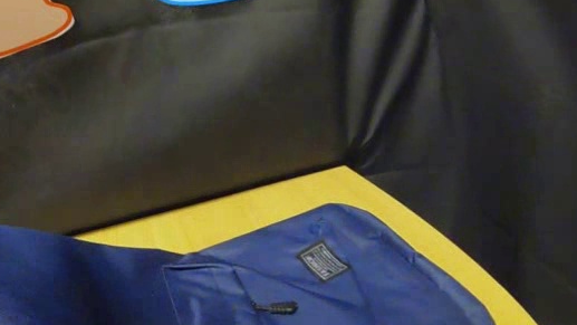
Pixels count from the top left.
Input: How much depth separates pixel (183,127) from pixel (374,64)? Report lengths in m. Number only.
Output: 0.112
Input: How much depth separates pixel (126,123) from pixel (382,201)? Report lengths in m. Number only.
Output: 0.103
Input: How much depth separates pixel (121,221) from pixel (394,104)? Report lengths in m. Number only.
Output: 0.153
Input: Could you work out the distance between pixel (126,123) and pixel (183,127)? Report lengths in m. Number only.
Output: 0.081
